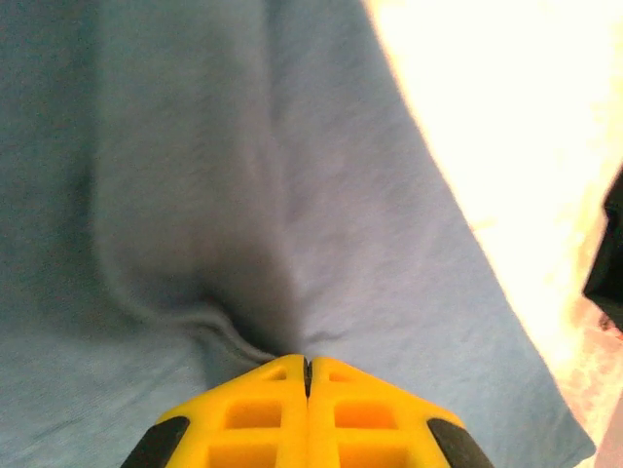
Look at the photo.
A straight line from the blue t-shirt @ x=195, y=195 to the spot at x=353, y=245 would be 2.4 inches long.
Of the spot at x=332, y=314 and the spot at x=208, y=103, the one nearer the lens is the spot at x=208, y=103.
In this photo, of the blue t-shirt @ x=195, y=195 and the spot at x=353, y=245, the one closer to the camera is the blue t-shirt @ x=195, y=195.
